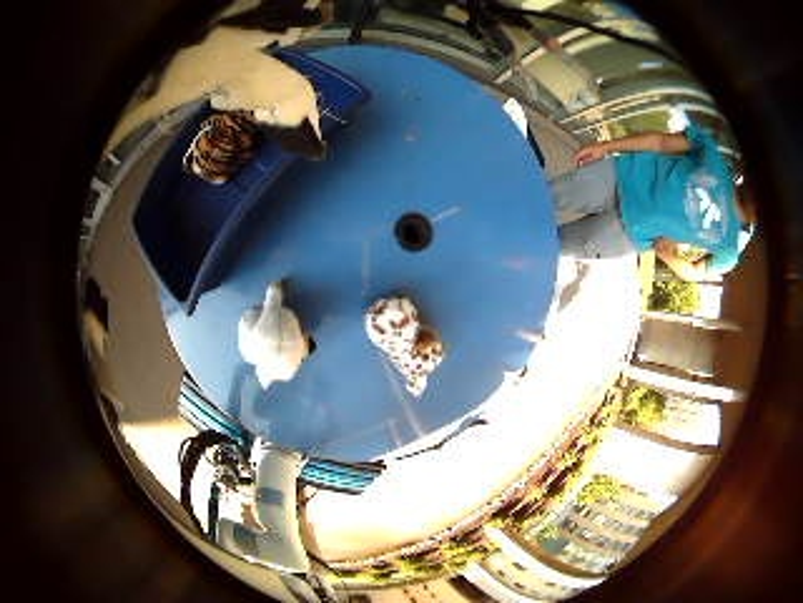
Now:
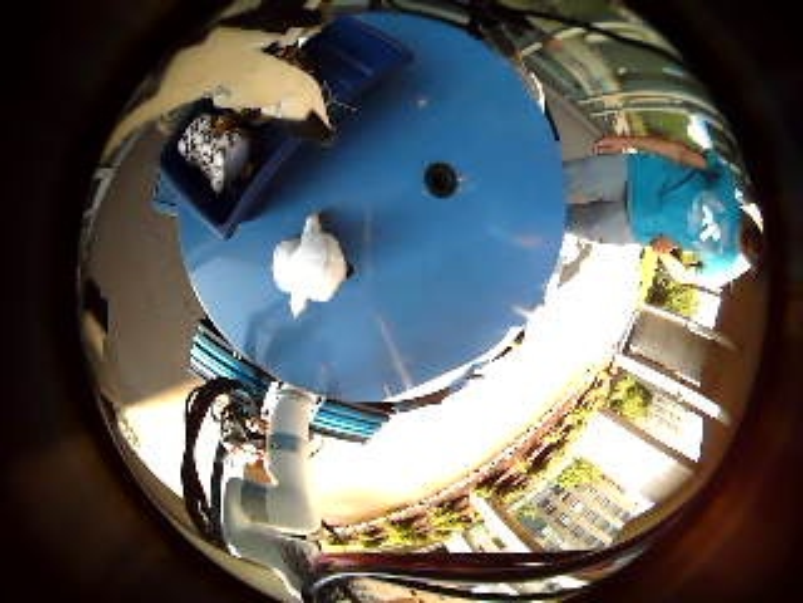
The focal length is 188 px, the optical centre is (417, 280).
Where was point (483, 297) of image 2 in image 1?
[474, 349]
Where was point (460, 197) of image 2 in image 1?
[438, 246]
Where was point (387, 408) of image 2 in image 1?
[378, 464]
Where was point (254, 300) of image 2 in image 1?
[228, 363]
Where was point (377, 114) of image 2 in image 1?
[342, 160]
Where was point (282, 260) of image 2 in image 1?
[244, 335]
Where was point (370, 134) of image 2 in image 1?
[334, 184]
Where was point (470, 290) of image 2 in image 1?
[459, 344]
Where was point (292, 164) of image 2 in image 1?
[253, 223]
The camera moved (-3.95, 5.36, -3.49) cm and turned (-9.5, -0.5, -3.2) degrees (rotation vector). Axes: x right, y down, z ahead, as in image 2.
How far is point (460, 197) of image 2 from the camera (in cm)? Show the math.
Same point in image 1: (438, 246)
Lens distortion: small
Corrected for the turn = (438, 246) rotated by (9.5, 0.5, 3.2) degrees = (443, 214)
Disparity in x = 443 - 460 = -17 px
Pixels from centre = 443 - 417 = 26 px
Depth = (focal length * move right - pixels from centre * move ahead) / disparity = (188 * (-3.95) - 26 * (-3.49)) / (-17) = (-742.6 - (-90.74)) / (-17) = -651.86 / (-17) = 38.3 cm
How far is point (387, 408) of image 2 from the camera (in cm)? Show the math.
Same point in image 1: (378, 464)
Lens distortion: too large to triangulate
Estimated depth: about 52.0 cm
